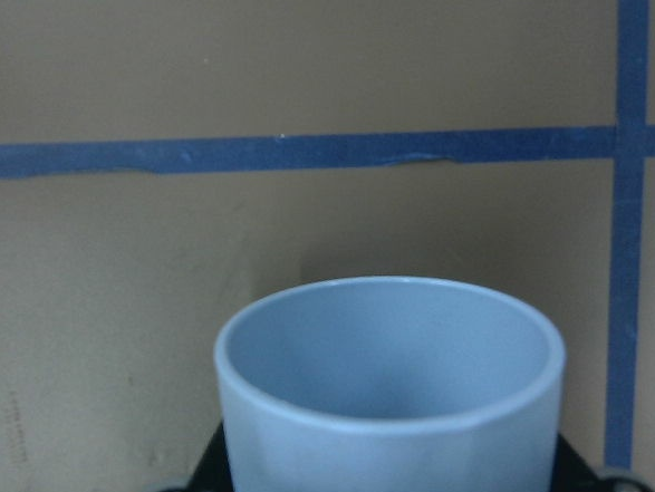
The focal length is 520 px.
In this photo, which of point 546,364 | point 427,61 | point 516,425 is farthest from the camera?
point 427,61

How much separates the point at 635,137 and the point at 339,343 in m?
0.115

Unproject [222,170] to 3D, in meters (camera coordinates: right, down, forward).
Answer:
(-0.032, -0.024, 0.161)

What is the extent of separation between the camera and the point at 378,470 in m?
0.093

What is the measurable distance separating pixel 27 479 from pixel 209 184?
0.375 feet

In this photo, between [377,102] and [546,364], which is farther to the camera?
[377,102]

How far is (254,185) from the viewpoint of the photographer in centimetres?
16.2

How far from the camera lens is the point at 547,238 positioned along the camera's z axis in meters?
0.166

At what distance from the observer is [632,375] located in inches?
6.85

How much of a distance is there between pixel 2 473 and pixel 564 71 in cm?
22.1

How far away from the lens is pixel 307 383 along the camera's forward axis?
0.146m

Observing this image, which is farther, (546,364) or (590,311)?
(590,311)

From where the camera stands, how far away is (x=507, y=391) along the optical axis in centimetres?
14.4

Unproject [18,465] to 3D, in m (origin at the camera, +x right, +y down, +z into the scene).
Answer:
(-0.101, 0.072, 0.170)

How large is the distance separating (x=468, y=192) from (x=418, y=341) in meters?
0.050

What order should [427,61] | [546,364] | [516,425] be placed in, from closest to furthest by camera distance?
[516,425] < [546,364] < [427,61]

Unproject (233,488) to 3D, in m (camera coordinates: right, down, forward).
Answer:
(-0.021, 0.055, 0.119)

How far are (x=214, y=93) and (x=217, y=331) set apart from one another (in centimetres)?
7.6

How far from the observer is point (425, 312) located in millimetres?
150

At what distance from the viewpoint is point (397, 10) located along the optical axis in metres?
0.157

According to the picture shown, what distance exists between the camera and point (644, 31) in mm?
159

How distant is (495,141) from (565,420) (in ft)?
0.321
